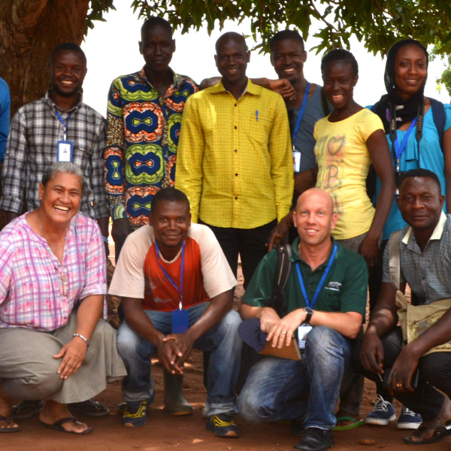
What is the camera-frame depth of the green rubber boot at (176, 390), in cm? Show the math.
Opposite edges: (177, 374), (178, 416)
Real size across the view ≈ 24.4 cm
Size in pixels = √((178 - 177)² + (416 - 374)²) = 42 px
Focal length ≈ 830 px
Depth = focal length × real size / size in pixels = 830 × 24.4 / 42 = 482.2 cm
